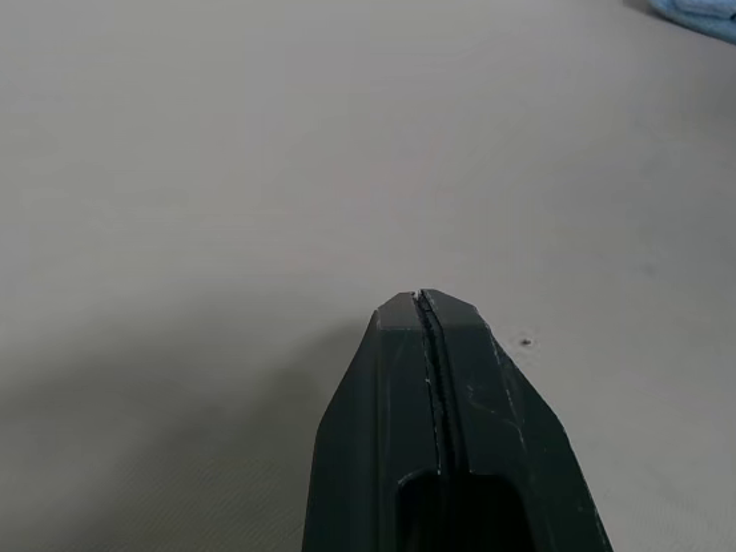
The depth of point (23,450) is 9.8 cm.
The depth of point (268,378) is 11.2 cm.
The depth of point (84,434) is 10.1 cm.
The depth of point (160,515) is 9.2 cm.
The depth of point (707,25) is 32.8 cm.
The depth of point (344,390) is 7.0 cm.
